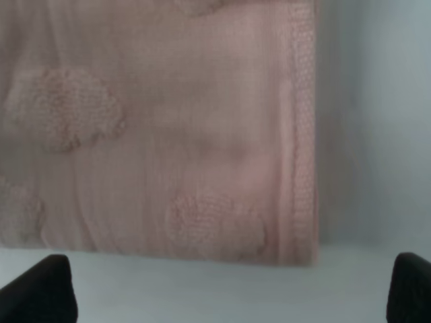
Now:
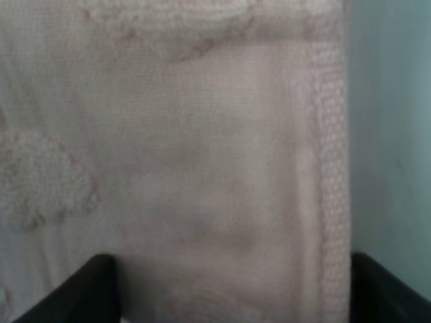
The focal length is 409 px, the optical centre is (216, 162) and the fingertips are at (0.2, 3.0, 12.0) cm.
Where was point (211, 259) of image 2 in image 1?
[211, 169]
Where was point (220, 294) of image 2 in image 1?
[218, 196]
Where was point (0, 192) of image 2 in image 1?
[47, 118]
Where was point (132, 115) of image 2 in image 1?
[160, 56]
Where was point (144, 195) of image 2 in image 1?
[163, 121]
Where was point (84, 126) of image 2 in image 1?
[122, 65]
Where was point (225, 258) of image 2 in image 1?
[223, 167]
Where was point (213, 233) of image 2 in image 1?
[214, 149]
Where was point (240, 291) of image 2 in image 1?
[233, 193]
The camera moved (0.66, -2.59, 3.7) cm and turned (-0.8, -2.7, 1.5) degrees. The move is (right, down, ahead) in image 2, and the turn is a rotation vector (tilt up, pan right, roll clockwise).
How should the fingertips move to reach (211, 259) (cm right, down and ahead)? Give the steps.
Same point in image 1: (211, 169)
Lens distortion: small
Without the rotation = (211, 169) rotated by (0.8, 2.7, -1.5) degrees = (230, 163)
Parallax in y = 163 - 259 = -96 px
Pixels from centre = 163 - 162 = 1 px
Depth = (focal length * move down - pixels from centre * move ahead) / parallax = (409 * (-2.59) - 1 * 3.7) / (-96) = (-1059.31 - 3.7) / (-96) = -1063.01 / (-96) = 11.1 cm
Right of the camera = (x - centre x) * depth / focal length = (211 - 216) * 11.1 / 409 = -0.1 cm
Down from the camera = (y - centre y) * depth / focal length = (259 - 162) * 11.1 / 409 = 2.6 cm
Offset = (right, down, depth) - fingertips = (-0.1, 2.6, 11.1) - (0.2, 3.0, 12.0) = (-0.3, -0.4, -0.9) cm
Is that point where the fingertips would close? yes
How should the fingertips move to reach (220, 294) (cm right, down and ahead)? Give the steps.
Same point in image 1: (218, 196)
Lens distortion: small
Without the rotation = (218, 196) rotated by (0.8, 2.7, -1.5) degrees = (238, 190)
Parallax in y = 190 - 294 = -104 px
Pixels from centre = 190 - 162 = 28 px
Depth = (focal length * move down - pixels from centre * move ahead) / parallax = (409 * (-2.59) - 28 * 3.7) / (-104) = (-1059.31 - 103.6) / (-104) = -1162.91 / (-104) = 11.2 cm
Right of the camera = (x - centre x) * depth / focal length = (220 - 216) * 11.2 / 409 = 0.1 cm
Down from the camera = (y - centre y) * depth / focal length = (294 - 162) * 11.2 / 409 = 3.6 cm
Offset = (right, down, depth) - fingertips = (0.1, 3.6, 11.2) - (0.2, 3.0, 12.0) = (-0.1, 0.6, -0.8) cm
Is that point where the fingertips would close? yes
